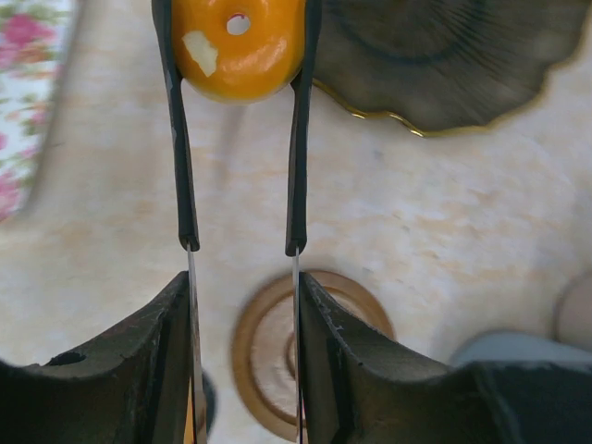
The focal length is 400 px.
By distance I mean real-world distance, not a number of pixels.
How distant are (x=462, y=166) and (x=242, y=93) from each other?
0.716 feet

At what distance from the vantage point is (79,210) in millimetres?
253

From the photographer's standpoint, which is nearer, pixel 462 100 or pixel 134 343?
pixel 134 343

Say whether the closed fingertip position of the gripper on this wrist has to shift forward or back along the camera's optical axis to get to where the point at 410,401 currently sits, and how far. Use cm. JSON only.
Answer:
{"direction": "back", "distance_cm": 10.0}

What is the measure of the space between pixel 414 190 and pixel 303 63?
7.20 inches

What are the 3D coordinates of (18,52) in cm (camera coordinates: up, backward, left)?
(11.6, -25.4, 18.8)

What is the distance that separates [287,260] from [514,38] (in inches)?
8.98

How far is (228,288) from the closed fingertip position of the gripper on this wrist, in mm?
123

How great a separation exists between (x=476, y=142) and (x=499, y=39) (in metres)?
0.076

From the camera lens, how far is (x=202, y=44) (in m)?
0.132

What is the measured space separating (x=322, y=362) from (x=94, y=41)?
0.282 meters

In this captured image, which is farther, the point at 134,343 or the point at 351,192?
the point at 351,192

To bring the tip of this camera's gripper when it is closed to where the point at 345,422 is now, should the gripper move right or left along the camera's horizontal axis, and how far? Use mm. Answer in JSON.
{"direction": "right", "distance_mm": 26}

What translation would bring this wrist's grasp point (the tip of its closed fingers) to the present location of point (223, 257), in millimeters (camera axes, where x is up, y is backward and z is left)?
(-3, -119, 31)

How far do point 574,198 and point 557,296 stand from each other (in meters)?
0.076

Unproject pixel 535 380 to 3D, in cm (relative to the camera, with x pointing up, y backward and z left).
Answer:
(-1.3, -3.6, -2.0)

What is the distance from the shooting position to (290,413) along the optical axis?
25.7 cm

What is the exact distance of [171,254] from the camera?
26.1 cm

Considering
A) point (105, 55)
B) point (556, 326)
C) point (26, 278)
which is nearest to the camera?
point (26, 278)

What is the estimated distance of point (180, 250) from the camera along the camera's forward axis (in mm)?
263

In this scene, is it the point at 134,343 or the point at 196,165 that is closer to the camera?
the point at 134,343

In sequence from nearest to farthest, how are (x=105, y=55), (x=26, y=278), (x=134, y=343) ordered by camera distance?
(x=134, y=343)
(x=26, y=278)
(x=105, y=55)

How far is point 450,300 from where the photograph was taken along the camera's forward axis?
0.961 feet

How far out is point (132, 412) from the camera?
0.058 meters

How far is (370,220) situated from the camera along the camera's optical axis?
28.9cm

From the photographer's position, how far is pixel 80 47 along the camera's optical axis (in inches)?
10.45

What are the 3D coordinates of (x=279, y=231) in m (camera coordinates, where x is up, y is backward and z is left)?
(-0.007, -0.276, 0.012)
